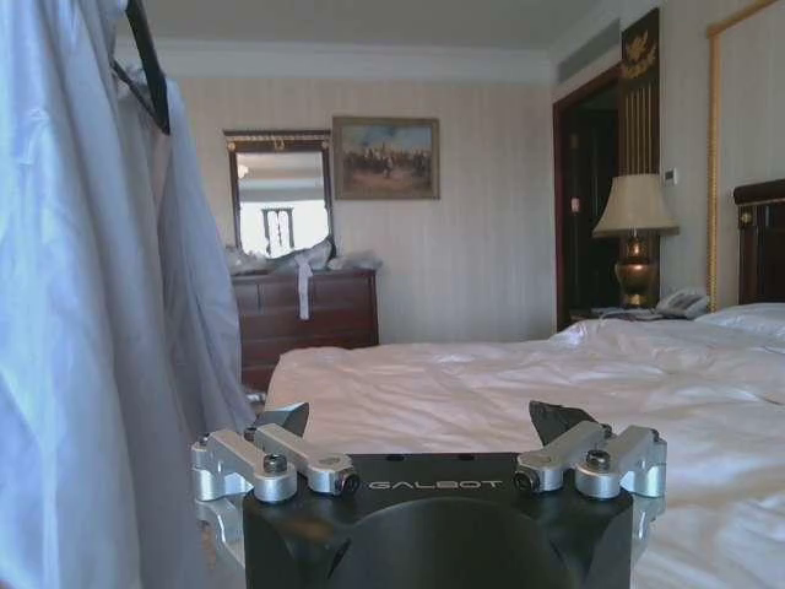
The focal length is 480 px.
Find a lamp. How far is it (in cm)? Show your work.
Location: (635, 207)
Edge pixels: (617, 277), (656, 175)
Size in the image = sqrt((656 - 617)^2 + (277 - 175)^2) = 109 px
Actual size ≈ 58.2 cm
Depth = focal length * actual size / size in the image = 480 * 58.2 / 109 = 256.3 cm
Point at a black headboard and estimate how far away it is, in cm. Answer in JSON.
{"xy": [762, 201], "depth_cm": 210.6}
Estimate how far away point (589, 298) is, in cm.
396.5
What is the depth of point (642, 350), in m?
1.479
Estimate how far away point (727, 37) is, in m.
2.306
